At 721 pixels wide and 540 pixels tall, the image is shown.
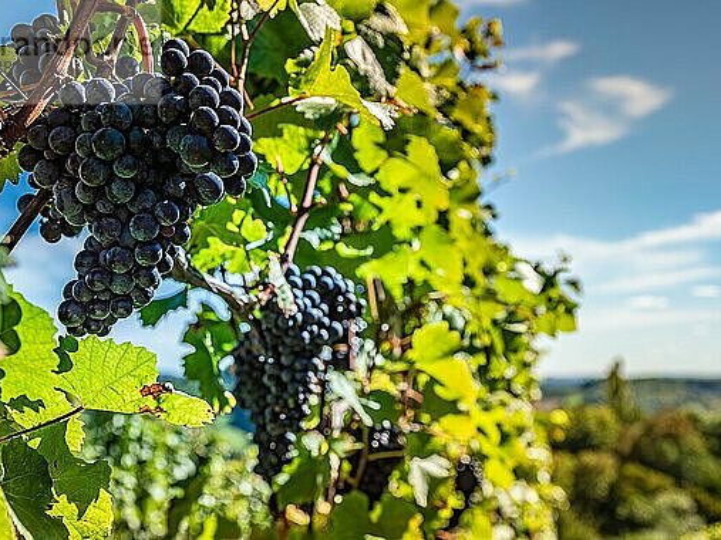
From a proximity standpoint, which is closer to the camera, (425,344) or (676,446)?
(425,344)

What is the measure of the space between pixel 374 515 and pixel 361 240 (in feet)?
1.36

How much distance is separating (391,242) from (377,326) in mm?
174

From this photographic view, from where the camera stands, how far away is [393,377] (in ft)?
4.81

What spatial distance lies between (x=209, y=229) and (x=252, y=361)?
252 millimetres

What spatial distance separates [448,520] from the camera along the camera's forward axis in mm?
1830

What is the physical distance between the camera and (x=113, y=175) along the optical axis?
0.50 m

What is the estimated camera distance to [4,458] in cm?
47

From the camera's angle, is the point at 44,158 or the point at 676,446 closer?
the point at 44,158

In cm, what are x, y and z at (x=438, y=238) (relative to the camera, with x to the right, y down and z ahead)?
(12, -5, 130)

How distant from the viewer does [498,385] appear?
2022 millimetres

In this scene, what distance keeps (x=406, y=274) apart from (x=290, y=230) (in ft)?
0.80

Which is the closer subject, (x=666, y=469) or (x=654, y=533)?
(x=654, y=533)

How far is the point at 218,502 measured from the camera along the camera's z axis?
142 inches

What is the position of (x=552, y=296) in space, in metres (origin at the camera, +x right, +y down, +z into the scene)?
(0.37, 0.05, 1.65)

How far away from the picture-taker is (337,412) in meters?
1.22

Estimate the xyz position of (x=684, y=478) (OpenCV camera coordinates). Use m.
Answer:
(6.31, 4.05, 16.53)

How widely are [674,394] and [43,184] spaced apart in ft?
118

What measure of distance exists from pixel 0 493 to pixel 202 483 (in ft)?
2.94

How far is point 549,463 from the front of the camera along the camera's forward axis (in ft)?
13.8

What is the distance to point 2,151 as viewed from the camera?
1.68ft

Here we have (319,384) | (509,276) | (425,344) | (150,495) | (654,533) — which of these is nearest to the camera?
(319,384)

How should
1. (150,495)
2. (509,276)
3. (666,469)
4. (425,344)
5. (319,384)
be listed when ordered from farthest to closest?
1. (666,469)
2. (150,495)
3. (509,276)
4. (425,344)
5. (319,384)
